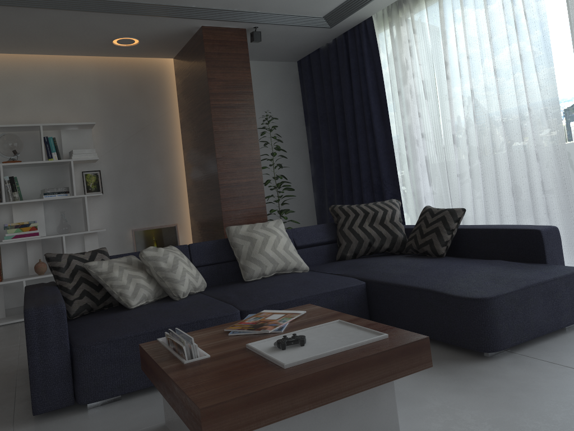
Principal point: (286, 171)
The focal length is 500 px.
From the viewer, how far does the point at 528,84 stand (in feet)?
11.8

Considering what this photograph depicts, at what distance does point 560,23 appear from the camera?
11.4ft

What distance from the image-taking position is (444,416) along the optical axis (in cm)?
181

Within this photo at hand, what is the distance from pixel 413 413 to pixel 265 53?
4.62 metres

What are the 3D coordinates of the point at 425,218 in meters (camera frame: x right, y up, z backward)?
(1.02, -0.34, -3.63)

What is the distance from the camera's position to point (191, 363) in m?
1.67

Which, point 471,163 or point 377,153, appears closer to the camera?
point 471,163

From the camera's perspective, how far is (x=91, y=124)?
16.4 feet

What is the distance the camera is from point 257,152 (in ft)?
15.8

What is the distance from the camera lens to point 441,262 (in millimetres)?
3122

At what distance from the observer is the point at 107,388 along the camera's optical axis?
2.27 metres

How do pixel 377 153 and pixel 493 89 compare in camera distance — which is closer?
pixel 493 89

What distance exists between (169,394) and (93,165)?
13.3 ft

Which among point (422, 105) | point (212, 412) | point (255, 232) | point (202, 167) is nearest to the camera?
point (212, 412)

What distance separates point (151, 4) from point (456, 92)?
265cm

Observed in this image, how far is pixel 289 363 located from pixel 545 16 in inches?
123

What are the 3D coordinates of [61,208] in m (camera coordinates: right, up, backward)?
(-2.29, -0.38, -5.03)

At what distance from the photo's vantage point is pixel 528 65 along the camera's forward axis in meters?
3.60

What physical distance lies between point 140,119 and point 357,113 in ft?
7.84

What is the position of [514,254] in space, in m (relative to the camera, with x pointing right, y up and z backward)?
(1.41, -0.52, -3.08)

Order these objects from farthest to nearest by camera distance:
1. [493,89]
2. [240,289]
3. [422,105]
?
[422,105]
[493,89]
[240,289]

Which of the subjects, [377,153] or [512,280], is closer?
[512,280]

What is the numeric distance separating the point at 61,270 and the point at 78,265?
0.10 meters
